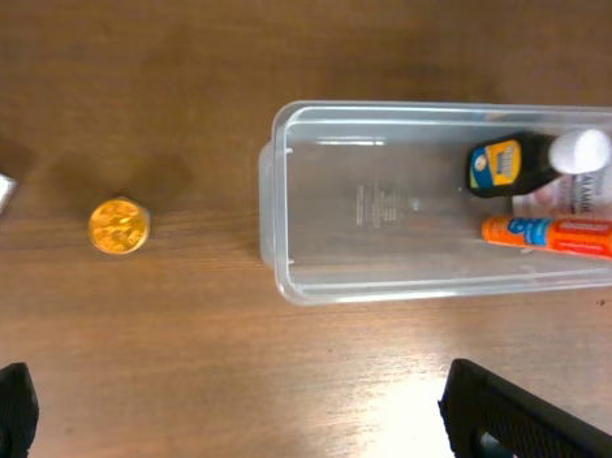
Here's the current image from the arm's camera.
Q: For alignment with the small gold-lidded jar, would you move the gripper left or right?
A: left
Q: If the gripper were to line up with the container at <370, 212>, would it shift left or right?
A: right
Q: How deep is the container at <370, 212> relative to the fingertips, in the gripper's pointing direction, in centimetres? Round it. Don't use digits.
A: twenty-nine centimetres
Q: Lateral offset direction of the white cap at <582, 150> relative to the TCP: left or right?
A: right
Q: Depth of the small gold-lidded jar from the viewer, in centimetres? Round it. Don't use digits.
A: thirty centimetres
